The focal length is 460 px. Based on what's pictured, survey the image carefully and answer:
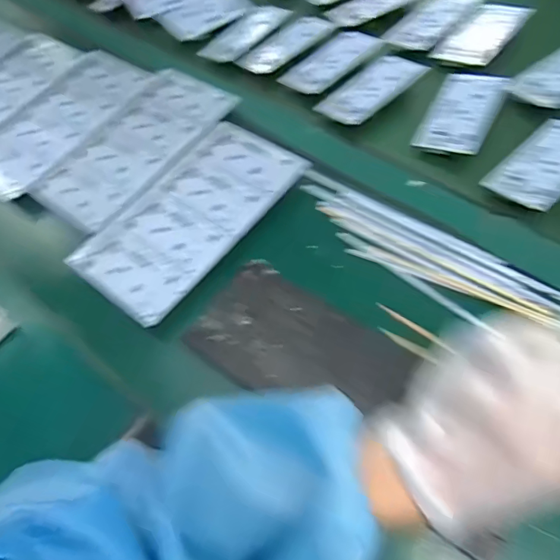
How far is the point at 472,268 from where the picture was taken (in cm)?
41.1

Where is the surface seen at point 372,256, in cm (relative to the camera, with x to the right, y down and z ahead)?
(8.5, -2.1, 42.8)

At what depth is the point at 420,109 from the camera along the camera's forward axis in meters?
0.506

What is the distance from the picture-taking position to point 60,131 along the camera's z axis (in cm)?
53.7

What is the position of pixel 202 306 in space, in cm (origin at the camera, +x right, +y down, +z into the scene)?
(-7.0, 2.4, 41.3)

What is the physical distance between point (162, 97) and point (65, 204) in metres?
0.174

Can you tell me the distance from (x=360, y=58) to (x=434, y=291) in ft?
1.033

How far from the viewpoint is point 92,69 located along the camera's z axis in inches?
23.42

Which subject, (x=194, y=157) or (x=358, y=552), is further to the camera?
(x=194, y=157)

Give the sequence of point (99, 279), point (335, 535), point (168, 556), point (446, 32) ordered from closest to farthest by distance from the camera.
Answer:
point (335, 535), point (168, 556), point (99, 279), point (446, 32)

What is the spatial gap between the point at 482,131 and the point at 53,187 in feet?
1.483

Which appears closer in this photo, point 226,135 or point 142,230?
point 142,230

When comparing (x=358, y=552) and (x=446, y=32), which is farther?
(x=446, y=32)

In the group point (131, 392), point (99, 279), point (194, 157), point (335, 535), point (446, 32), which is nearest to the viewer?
point (335, 535)

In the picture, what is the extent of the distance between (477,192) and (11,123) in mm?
532

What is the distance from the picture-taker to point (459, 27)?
21.97 inches

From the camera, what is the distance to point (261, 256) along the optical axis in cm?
43.5

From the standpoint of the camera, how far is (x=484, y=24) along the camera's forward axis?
0.552 meters

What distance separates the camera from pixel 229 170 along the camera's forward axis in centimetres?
48.0

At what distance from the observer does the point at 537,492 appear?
219 mm

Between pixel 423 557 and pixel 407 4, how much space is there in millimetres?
618

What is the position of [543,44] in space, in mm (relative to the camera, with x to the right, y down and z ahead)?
(325, -290, 579)

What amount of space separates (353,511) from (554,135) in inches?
16.28
